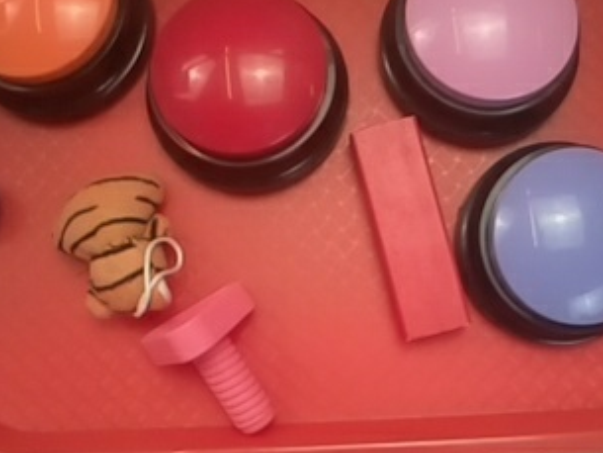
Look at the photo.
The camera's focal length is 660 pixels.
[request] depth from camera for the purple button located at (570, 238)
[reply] 24.8 cm or so.
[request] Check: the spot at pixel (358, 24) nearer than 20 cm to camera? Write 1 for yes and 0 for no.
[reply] 0
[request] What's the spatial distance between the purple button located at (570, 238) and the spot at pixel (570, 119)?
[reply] I'd say 6.8 cm.
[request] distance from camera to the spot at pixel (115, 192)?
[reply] About 26.5 cm from the camera.
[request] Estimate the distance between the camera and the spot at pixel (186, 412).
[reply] The depth is 28.0 cm.
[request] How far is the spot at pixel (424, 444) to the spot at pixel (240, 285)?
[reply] Approximately 10.1 cm.
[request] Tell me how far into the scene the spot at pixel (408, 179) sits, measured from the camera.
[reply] Roughly 27.5 cm.
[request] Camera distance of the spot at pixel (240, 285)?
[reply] 27.3 cm.
